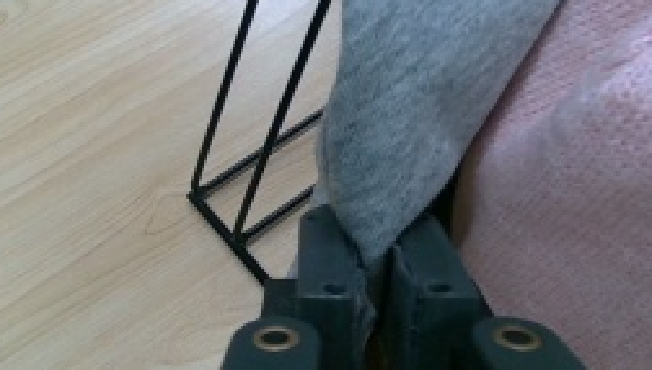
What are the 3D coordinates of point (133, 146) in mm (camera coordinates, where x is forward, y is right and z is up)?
(258, -89, 18)

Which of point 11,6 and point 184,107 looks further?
point 11,6

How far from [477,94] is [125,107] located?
21.7 centimetres

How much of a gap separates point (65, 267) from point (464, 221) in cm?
17.9

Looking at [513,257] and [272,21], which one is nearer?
[513,257]

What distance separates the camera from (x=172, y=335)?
207mm

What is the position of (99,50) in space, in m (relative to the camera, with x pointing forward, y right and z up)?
(0.293, -0.118, 0.070)

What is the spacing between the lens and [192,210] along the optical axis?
0.24 metres

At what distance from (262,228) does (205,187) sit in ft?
0.10

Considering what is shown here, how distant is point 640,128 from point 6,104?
0.915 ft

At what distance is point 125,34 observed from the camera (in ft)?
0.98

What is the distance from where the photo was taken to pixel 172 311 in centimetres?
21.3

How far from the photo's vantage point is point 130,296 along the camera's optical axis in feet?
0.71

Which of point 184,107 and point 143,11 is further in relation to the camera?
point 143,11

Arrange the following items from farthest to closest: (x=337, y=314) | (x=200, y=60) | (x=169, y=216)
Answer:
(x=200, y=60)
(x=169, y=216)
(x=337, y=314)

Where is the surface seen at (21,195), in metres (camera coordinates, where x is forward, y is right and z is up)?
(0.242, -0.134, -0.005)

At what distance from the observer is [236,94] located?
0.28 metres

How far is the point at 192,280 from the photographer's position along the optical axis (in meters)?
0.22

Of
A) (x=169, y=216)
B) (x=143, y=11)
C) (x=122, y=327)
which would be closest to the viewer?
(x=122, y=327)

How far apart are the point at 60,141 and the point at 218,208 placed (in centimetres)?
8.6

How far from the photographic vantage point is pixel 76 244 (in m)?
0.23

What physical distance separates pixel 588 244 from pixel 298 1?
0.26 metres

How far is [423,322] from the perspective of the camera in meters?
0.07
